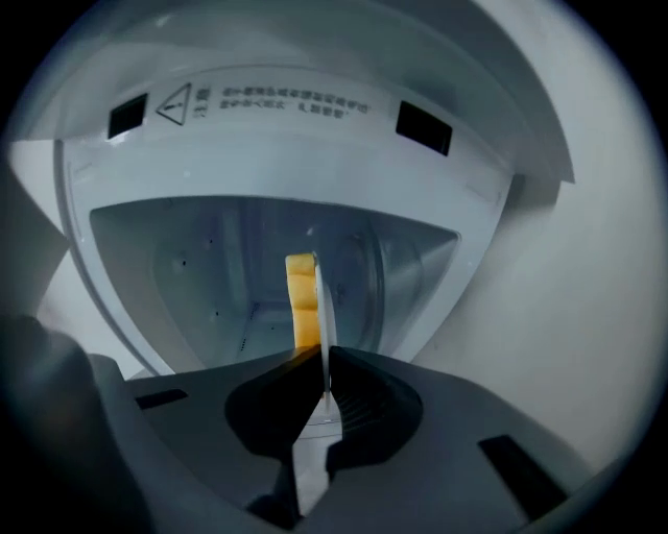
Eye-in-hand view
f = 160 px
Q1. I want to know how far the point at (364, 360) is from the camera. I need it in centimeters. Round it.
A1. 8 centimeters

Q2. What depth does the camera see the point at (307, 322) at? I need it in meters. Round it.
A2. 0.11 meters

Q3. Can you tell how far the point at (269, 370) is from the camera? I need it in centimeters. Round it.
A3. 6 centimeters

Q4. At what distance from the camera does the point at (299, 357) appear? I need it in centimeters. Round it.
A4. 8 centimeters

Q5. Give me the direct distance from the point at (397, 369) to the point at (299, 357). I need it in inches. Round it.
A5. 2 inches

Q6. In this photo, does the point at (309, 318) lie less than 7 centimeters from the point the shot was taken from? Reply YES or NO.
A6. NO

